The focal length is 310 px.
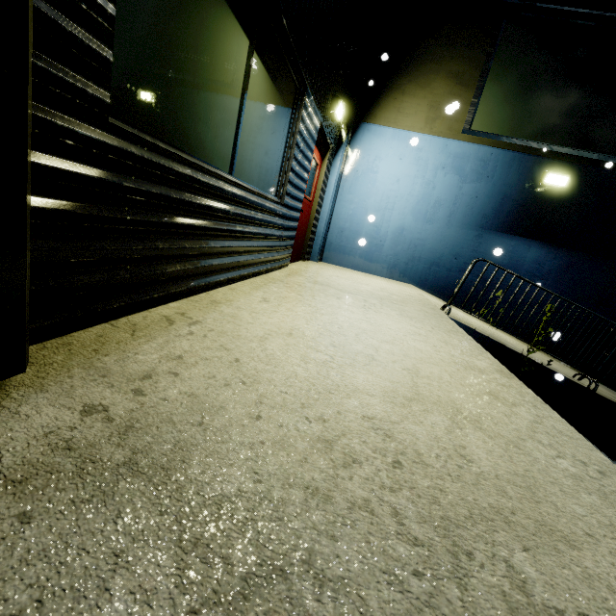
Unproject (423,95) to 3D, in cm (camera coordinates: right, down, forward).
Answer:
(270, -494, 717)

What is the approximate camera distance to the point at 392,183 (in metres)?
7.67

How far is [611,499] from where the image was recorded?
1238mm

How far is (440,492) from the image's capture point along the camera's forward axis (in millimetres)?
1052

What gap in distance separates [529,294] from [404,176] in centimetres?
424

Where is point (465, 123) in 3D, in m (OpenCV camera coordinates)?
(3.67, -4.30, 7.19)

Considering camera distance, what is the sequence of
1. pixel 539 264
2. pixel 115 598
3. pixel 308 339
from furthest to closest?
pixel 539 264
pixel 308 339
pixel 115 598

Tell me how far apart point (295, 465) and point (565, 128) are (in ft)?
31.0

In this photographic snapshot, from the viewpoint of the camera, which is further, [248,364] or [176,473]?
[248,364]

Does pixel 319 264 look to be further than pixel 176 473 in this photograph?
Yes

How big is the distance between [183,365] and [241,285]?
1981 millimetres

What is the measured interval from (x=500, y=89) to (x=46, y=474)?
9644mm

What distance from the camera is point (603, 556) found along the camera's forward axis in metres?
0.95

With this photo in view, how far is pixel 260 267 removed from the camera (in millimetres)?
4113

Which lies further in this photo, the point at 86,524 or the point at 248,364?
the point at 248,364

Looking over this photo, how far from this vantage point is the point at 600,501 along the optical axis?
3.95 feet

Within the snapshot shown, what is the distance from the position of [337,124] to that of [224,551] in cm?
754

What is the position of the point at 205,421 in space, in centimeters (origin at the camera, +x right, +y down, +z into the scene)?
(-37, 41, 112)

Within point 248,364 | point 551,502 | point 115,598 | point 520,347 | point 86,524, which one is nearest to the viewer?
point 115,598

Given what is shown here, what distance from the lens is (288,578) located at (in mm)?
685

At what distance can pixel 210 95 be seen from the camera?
7.48ft

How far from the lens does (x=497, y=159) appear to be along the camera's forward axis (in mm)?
7168

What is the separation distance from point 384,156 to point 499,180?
2.73 meters
